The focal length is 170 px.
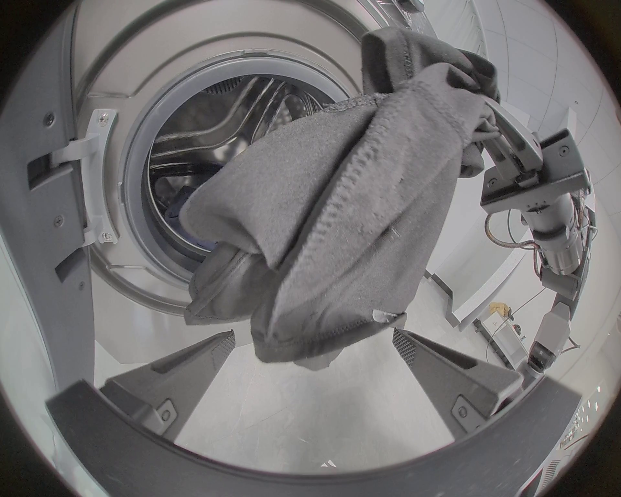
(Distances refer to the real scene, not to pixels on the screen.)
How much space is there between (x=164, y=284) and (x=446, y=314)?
84.64 inches

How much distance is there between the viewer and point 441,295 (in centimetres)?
180.2

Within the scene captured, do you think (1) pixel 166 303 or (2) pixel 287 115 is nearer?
(1) pixel 166 303

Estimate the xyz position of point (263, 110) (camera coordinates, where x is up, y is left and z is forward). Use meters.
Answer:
(0.326, 0.111, 0.323)

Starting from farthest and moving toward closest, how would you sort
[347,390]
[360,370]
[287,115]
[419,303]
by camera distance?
[419,303]
[360,370]
[347,390]
[287,115]

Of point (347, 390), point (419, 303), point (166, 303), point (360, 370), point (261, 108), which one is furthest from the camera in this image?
point (419, 303)

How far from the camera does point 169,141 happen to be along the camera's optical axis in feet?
0.877

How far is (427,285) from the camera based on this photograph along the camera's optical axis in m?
1.796

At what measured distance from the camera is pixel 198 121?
0.894ft

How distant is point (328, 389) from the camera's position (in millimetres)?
452

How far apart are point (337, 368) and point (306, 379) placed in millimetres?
140

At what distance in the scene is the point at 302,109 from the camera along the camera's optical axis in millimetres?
382

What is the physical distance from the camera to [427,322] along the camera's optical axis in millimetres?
1111

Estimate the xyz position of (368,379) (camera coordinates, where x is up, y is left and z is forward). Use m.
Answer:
(-0.523, -0.232, 0.539)

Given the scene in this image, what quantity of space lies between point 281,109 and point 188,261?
1.388ft

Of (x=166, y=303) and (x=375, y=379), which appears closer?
(x=166, y=303)

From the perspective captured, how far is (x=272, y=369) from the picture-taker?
439mm

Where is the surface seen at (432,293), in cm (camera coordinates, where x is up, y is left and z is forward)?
(-55.0, -147.0, 170.1)

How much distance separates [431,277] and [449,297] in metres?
0.426

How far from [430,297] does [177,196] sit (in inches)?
83.22

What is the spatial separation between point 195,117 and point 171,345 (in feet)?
1.639

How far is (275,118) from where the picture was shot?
0.362 m

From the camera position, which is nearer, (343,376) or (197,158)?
(197,158)
